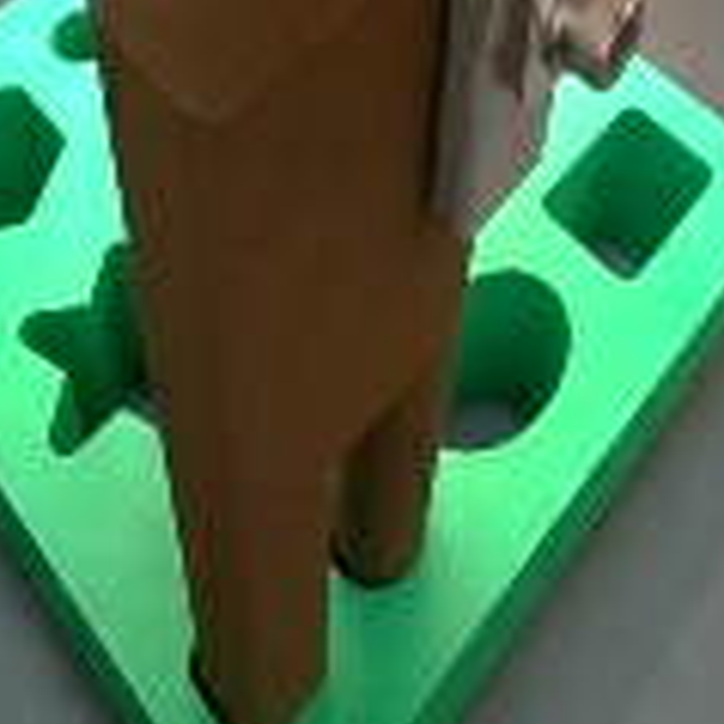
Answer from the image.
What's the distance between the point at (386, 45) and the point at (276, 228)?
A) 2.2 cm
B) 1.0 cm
A

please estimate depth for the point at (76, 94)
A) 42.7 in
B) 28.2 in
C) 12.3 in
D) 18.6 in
C

